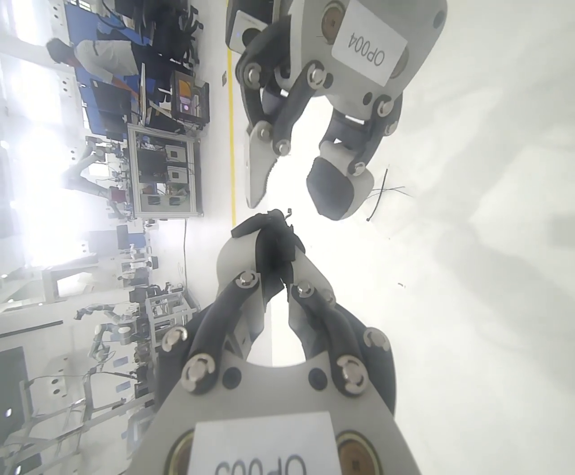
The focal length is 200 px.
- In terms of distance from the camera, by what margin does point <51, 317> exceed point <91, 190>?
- 1.09 metres
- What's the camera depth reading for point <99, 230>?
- 4.72 metres
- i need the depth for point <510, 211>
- 0.23 metres
